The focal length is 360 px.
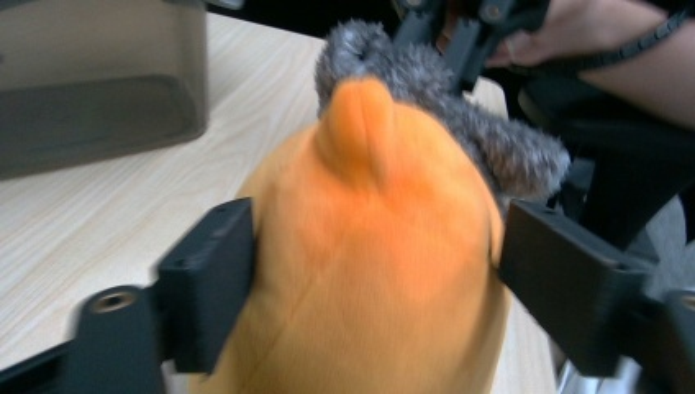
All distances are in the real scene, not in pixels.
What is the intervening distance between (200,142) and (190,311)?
251mm

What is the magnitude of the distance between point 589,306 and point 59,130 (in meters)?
0.29

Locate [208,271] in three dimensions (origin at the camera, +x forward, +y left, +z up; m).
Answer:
(0.067, 0.026, -0.014)

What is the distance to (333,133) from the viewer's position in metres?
0.09

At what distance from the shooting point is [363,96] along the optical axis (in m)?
0.10

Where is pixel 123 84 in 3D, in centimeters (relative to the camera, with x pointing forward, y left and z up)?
(23.0, 14.5, 7.3)

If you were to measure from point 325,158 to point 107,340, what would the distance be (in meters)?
0.06

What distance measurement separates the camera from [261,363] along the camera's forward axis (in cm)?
8.3

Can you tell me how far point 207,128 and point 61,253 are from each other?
143mm

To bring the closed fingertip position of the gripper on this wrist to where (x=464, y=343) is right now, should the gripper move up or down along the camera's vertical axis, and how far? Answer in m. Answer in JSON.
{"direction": "down", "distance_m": 0.028}

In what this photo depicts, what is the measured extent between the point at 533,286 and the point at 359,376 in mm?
46

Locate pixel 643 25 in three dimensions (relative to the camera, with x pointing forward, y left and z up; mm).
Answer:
(250, -211, 121)

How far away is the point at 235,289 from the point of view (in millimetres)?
79

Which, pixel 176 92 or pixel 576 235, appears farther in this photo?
pixel 176 92

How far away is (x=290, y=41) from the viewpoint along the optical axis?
46.2 centimetres

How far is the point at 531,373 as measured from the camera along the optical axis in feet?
0.62

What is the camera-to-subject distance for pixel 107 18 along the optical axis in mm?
201

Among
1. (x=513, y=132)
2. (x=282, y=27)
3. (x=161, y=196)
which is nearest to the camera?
(x=513, y=132)

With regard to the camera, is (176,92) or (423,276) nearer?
(423,276)

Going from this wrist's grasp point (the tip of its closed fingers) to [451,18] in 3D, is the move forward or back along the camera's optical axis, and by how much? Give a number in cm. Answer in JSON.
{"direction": "forward", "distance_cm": 5.6}

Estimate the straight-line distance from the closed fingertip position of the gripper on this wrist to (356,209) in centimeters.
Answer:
2.8

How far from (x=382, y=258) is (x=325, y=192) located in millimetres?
21

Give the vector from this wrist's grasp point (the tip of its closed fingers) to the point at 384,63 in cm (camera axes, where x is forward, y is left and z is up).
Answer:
(1.8, -0.3, 5.6)

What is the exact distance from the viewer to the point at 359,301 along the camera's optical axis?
0.08 metres

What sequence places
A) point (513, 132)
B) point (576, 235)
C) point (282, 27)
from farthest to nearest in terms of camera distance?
point (282, 27) → point (513, 132) → point (576, 235)

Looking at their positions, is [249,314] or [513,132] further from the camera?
[513,132]

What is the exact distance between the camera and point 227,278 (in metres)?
0.07
